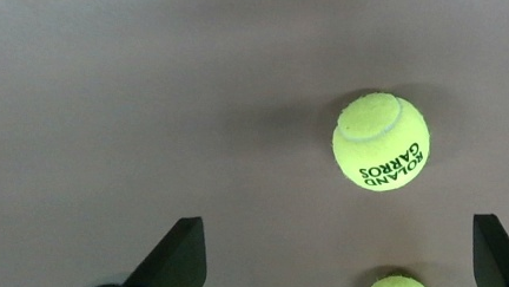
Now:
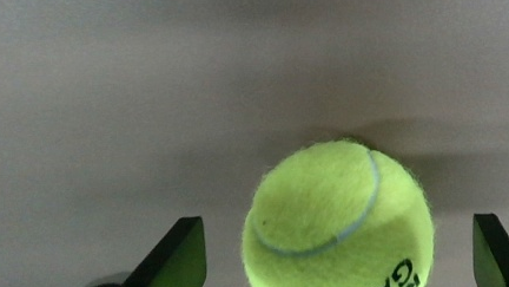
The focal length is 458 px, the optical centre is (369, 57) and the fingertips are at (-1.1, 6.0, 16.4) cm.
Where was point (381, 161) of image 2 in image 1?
[401, 101]
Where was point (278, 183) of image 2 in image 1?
[352, 110]
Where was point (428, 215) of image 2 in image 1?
[426, 126]
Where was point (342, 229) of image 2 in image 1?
[385, 128]
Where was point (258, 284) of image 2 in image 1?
[345, 157]
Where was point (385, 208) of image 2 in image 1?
[405, 120]
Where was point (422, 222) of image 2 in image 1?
[423, 129]
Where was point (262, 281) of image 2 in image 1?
[348, 155]
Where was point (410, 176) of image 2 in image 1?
[416, 108]
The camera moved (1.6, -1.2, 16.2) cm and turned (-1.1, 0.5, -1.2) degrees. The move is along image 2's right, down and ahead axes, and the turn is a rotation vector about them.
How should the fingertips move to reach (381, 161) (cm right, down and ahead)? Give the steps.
In image 1: (401, 101)
Lens distortion: small
With the camera's turn undone = (401, 101) rotated by (1.1, -0.5, 1.2) degrees = (396, 93)
Disparity in y = 93 - 161 = -68 px
Pixels from centre = 93 - 57 = 36 px
Depth = (focal length · move down - pixels from centre · move ahead) / disparity = (458 · (-1.2) - 36 · 16.2) / (-68) = (-549.6 - 583.2) / (-68) = -1132.8 / (-68) = 16.7 cm
Right of the camera = (x - centre x) · depth / focal length = (381 - 369) · 16.7 / 458 = 0.4 cm
Down from the camera = (y - centre y) · depth / focal length = (161 - 57) · 16.7 / 458 = 3.8 cm
From the fingertips = (right, down, depth) - fingertips = (0.4, 3.8, 16.7) - (-1.1, 6.0, 16.4) = (1.5, -2.2, 0.3) cm
Between the fingers? no
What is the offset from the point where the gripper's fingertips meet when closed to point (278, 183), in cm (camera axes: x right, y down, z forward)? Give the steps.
In image 1: (352, 110)
Lens distortion: small
With the camera's turn undone = (352, 110) rotated by (1.1, -0.5, 1.2) degrees = (347, 101)
Disparity in y = 101 - 183 = -82 px
Pixels from centre = 101 - 57 = 44 px
Depth = (focal length · move down - pixels from centre · move ahead) / disparity = (458 · (-1.2) - 44 · 16.2) / (-82) = (-549.6 - 712.8) / (-82) = -1262.4 / (-82) = 15.4 cm
Right of the camera = (x - centre x) · depth / focal length = (278 - 369) · 15.4 / 458 = -3.1 cm
Down from the camera = (y - centre y) · depth / focal length = (183 - 57) · 15.4 / 458 = 4.2 cm
From the fingertips = (right, down, depth) - fingertips = (-3.1, 4.2, 15.4) - (-1.1, 6.0, 16.4) = (-2.0, -1.8, -1.0) cm
Between the fingers? no
